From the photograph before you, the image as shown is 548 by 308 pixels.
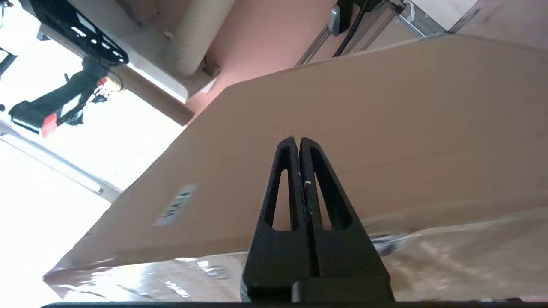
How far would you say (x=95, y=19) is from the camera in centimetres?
97.2

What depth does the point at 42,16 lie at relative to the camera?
82.7 cm

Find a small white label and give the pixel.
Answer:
(176,205)

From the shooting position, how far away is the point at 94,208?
1762 mm

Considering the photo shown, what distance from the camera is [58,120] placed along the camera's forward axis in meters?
0.796

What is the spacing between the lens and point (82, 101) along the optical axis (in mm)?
887

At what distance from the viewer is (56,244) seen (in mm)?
1809

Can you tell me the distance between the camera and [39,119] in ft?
2.355

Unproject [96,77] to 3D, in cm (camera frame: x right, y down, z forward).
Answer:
(-58.8, -25.9, 89.9)

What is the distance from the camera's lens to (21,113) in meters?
0.710
